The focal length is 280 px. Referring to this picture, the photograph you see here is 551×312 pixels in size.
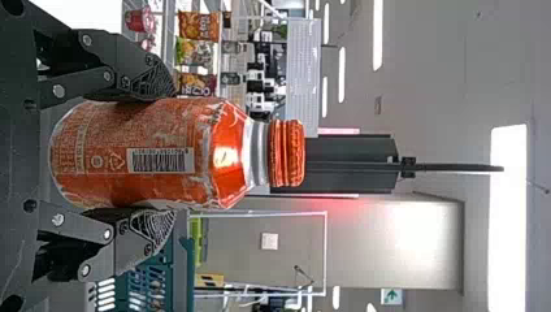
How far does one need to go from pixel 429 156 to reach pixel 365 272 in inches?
49.44

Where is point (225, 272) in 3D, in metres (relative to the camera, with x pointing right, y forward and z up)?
(-0.404, 2.262, -0.947)

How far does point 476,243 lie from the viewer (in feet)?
6.73

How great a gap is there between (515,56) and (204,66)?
6.273ft

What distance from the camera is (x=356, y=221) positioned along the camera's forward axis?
2.24 meters

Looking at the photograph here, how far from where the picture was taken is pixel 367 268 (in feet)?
7.31

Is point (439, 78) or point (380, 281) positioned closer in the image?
point (380, 281)

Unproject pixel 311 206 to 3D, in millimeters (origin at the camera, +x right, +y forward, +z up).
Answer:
(285, 2257, -410)

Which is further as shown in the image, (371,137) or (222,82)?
(371,137)

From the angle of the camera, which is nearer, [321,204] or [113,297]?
[113,297]

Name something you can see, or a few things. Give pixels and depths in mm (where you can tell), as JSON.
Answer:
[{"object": "teal basket", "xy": [183, 273], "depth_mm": 555}, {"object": "orange bottle", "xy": [213, 152]}]

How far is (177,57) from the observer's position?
1.54m

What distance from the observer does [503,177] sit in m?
1.67

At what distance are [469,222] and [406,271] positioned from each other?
60.8cm

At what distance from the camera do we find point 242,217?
2271 millimetres

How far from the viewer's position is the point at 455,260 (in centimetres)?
220.1

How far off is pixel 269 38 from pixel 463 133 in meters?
6.99

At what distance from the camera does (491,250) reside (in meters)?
1.71
